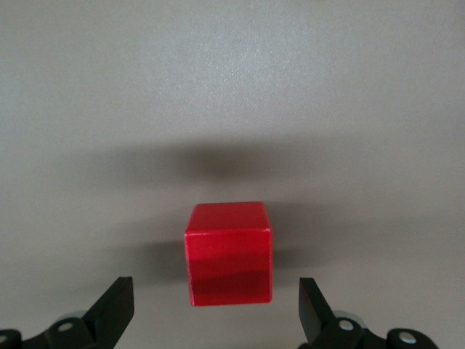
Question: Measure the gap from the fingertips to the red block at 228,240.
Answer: 2.9 centimetres

